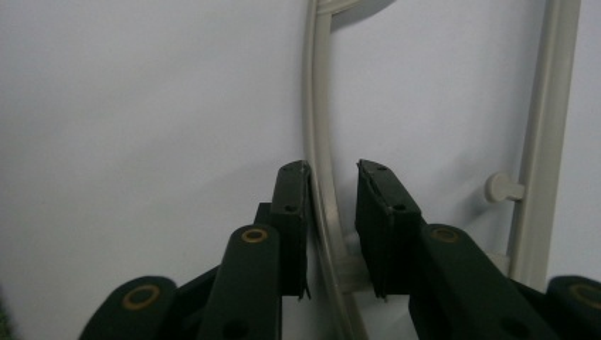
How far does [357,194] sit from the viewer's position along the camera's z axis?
3.50 inches

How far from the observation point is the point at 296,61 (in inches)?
4.95

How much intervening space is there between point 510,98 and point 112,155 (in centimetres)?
15.7

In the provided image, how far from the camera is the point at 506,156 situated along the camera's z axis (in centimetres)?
11.5

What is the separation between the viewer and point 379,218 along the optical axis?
2.84 inches

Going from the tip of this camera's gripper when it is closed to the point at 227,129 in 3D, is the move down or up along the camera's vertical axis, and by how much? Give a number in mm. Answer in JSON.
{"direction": "up", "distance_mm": 23}

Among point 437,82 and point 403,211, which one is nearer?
point 403,211

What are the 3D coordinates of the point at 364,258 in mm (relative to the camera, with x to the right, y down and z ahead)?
(17, 24, 82)

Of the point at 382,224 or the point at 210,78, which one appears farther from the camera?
the point at 210,78

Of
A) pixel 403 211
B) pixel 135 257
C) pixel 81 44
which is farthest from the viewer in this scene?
pixel 81 44

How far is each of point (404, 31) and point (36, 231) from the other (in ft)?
0.531

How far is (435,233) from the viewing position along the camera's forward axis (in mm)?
66

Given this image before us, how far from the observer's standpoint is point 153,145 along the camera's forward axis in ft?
0.386

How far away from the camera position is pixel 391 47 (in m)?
0.127

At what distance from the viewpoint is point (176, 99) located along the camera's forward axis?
12.2 cm

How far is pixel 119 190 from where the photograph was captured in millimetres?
113

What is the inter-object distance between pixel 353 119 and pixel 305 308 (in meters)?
0.069

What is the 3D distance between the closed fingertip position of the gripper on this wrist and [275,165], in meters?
0.021

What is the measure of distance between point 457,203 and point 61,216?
0.471 feet

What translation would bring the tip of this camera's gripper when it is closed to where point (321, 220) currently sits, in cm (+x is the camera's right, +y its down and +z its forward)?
(-0.4, 0.7, -2.3)

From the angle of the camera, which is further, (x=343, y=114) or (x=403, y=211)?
(x=343, y=114)

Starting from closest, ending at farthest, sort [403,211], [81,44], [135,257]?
[403,211], [135,257], [81,44]

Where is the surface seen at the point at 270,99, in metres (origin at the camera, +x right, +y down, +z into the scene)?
(-0.012, -0.028, 0.121)

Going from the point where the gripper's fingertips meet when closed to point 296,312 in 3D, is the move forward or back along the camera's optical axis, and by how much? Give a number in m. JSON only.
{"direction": "back", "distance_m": 0.018}

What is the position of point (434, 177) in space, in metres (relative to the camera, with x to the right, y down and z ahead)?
(0.049, 0.003, 0.113)

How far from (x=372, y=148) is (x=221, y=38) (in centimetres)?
7.7

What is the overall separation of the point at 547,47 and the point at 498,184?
2.16 inches
